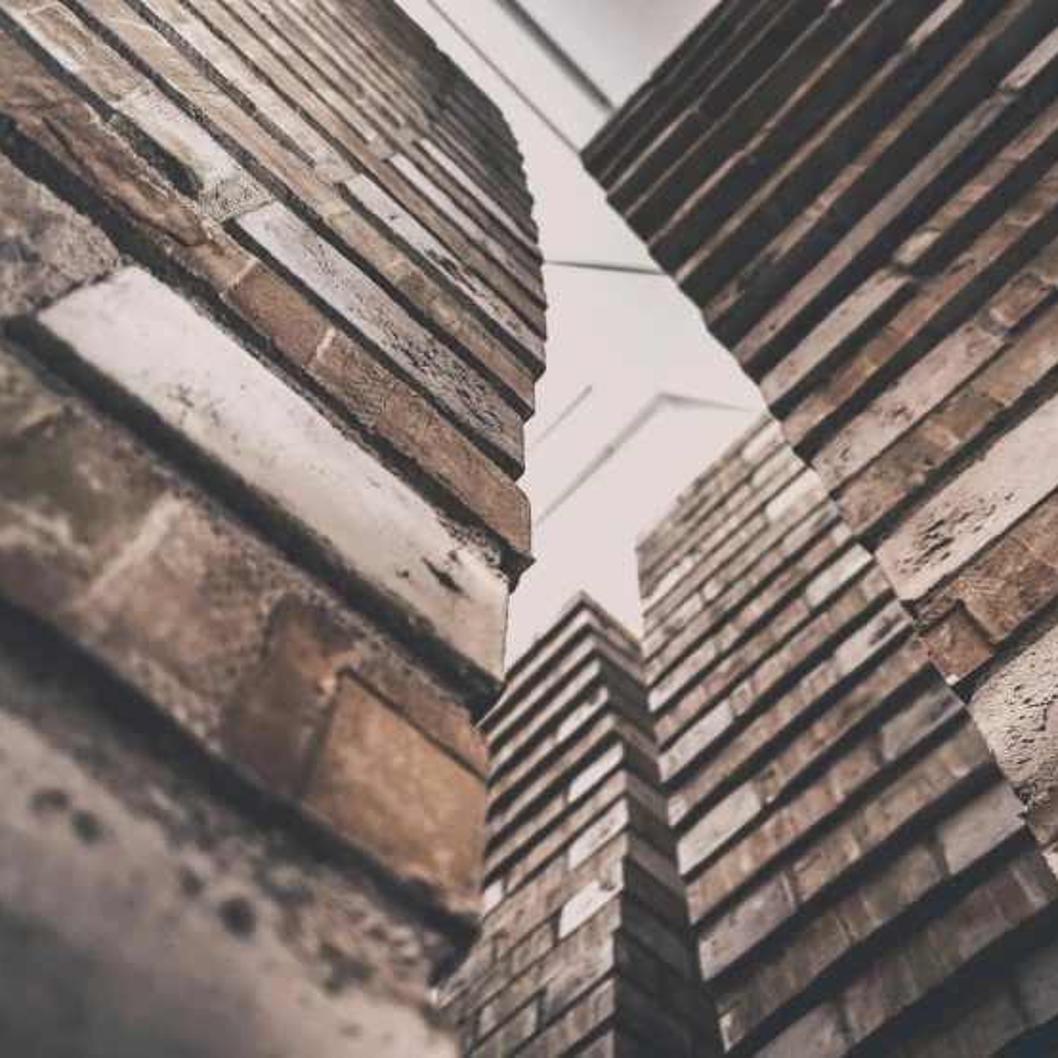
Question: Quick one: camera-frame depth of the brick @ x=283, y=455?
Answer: 32.3 centimeters

